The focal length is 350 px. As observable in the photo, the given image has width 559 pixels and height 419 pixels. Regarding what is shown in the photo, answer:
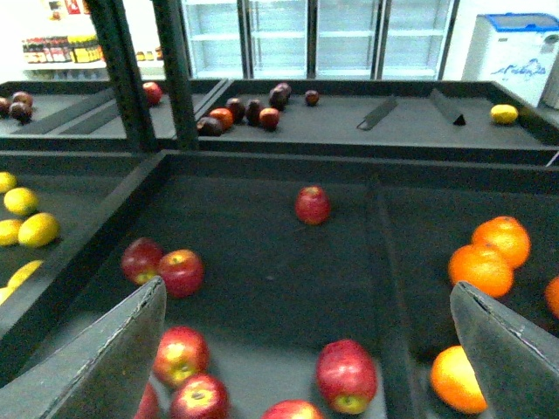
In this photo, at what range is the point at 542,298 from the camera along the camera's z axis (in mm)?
592

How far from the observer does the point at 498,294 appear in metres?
0.558

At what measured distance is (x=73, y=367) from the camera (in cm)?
6.5

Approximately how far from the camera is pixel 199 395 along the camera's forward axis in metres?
0.409

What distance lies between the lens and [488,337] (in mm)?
84

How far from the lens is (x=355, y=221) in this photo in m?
0.806

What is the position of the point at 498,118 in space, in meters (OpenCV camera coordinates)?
(0.838, -0.367, 1.323)

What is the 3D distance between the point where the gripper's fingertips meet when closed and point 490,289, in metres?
0.566

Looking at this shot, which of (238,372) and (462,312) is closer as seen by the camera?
(462,312)

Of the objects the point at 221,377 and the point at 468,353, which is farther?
the point at 221,377

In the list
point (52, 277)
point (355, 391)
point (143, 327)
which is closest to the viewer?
point (143, 327)

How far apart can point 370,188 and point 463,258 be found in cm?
32.9

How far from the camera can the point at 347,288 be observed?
635 millimetres

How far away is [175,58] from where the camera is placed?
0.919 metres

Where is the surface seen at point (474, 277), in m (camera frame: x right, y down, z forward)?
(0.315, 0.103, 0.559)

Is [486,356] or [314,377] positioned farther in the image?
[314,377]

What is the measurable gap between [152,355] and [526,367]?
0.088 m

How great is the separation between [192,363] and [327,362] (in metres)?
0.179

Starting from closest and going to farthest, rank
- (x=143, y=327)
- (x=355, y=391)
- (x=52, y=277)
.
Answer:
(x=143, y=327)
(x=355, y=391)
(x=52, y=277)

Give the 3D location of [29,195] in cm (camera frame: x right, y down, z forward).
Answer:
(-64.0, -4.6, 87.9)

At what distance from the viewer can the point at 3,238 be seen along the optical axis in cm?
76.6

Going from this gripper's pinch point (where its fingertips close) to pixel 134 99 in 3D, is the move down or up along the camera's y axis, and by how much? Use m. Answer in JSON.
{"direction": "up", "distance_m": 0.354}

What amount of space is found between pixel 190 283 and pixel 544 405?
0.578 meters

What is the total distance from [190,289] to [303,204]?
309 mm

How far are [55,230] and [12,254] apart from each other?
0.317 ft

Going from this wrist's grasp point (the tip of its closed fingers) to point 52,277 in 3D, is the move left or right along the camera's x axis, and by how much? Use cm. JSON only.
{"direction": "left", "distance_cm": 39.6}

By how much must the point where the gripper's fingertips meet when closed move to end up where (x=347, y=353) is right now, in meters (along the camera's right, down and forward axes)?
(0.080, 0.160, 0.353)
